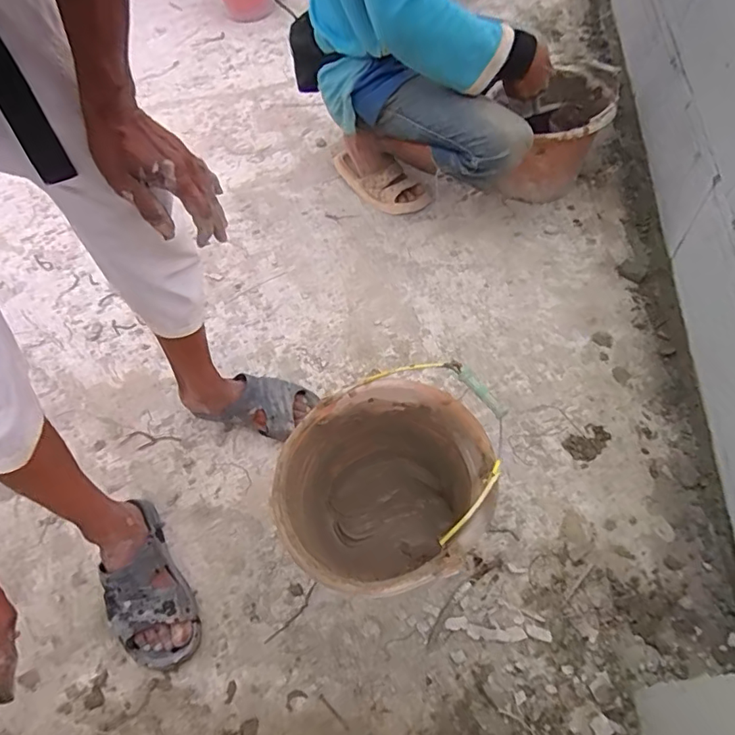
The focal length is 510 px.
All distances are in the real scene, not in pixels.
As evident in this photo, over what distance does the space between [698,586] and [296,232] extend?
1.053 meters

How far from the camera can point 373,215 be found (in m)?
1.265

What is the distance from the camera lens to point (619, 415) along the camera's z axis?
0.903 meters

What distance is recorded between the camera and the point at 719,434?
0.804 metres

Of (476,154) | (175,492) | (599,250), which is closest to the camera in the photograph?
(175,492)

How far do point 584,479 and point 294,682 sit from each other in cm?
53.6

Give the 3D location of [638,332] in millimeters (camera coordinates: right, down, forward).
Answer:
(535, -70, 1016)

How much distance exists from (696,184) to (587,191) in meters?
0.334

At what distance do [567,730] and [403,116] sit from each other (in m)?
1.048

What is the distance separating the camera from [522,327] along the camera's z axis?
3.384 ft

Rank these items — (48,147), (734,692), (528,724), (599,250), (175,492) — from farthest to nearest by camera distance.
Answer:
(599,250) → (175,492) → (528,724) → (48,147) → (734,692)

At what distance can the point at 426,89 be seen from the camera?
992 mm

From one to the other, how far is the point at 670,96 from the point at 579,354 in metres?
0.644

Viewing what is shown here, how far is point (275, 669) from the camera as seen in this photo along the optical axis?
713 mm

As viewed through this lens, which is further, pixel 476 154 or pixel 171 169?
pixel 476 154

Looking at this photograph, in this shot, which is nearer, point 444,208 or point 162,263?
point 162,263

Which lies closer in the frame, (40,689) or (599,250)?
(40,689)

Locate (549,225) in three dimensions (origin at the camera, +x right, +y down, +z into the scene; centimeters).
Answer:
(42.8, -33.4, 120.6)

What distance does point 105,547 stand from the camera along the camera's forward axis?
75.1 centimetres

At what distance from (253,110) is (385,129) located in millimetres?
752

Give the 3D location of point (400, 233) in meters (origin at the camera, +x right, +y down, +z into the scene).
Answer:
(0.079, -0.318, 1.223)

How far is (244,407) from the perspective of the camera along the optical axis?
878 millimetres

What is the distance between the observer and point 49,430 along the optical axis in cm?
65.3
